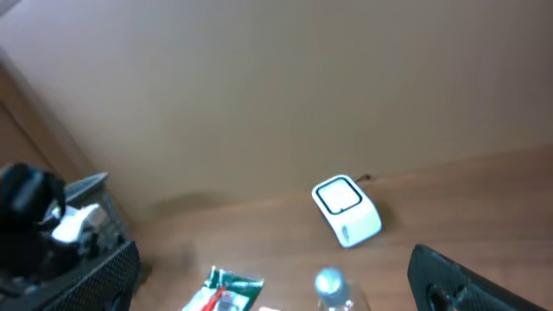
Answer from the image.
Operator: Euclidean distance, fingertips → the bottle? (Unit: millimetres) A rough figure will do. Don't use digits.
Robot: two hundred sixteen millimetres
